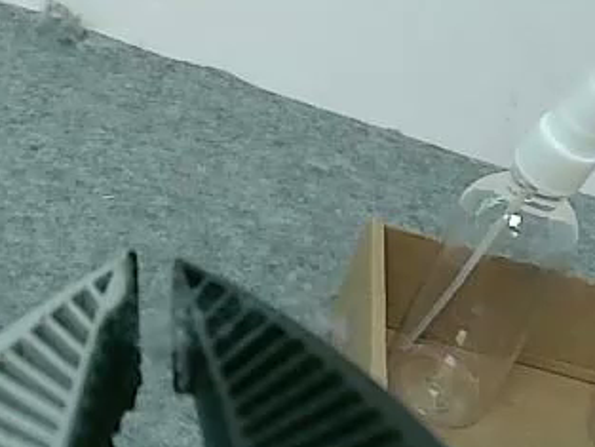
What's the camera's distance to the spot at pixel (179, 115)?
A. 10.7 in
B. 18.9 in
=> B. 18.9 in
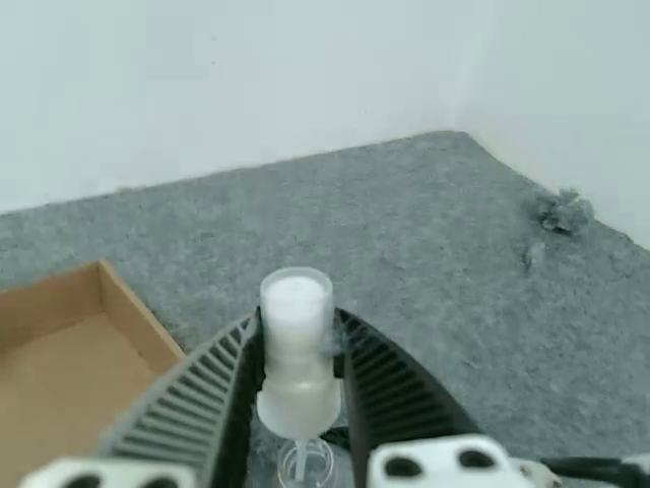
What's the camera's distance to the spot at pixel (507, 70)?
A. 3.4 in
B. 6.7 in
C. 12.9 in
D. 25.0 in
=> D. 25.0 in
